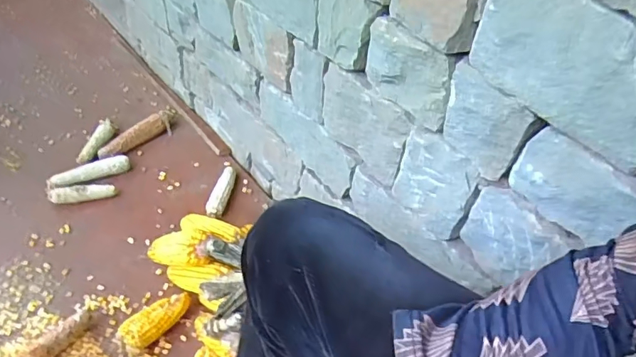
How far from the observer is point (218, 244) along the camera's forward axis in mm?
809

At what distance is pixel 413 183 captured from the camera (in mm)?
717

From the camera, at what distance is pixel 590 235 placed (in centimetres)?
53.3

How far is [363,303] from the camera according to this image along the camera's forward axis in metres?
0.383

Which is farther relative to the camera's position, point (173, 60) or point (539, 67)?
point (173, 60)

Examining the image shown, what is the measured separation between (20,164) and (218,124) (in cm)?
45.7

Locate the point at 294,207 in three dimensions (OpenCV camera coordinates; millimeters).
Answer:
(-21, 26, 442)

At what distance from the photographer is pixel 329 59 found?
73.9cm

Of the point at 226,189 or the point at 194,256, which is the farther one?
the point at 226,189

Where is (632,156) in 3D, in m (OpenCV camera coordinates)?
(0.286, -0.020, 0.450)

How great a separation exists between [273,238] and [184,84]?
95.9 centimetres

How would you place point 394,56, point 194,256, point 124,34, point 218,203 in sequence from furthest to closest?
point 124,34
point 218,203
point 194,256
point 394,56

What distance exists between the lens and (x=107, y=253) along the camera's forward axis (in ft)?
3.245

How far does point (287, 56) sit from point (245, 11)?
0.130 metres

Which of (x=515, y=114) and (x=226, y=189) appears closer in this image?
(x=515, y=114)

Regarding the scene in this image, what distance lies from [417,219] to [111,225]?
65.3 centimetres

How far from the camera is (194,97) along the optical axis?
1.263m

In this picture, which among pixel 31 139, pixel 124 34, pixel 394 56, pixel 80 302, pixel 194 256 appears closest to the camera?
pixel 394 56

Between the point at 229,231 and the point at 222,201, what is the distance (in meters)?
0.217

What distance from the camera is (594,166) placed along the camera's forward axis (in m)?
0.484

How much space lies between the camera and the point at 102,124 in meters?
1.195

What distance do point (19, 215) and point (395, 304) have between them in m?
0.945

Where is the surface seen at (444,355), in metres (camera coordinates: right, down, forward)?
(0.084, 0.117, 0.328)
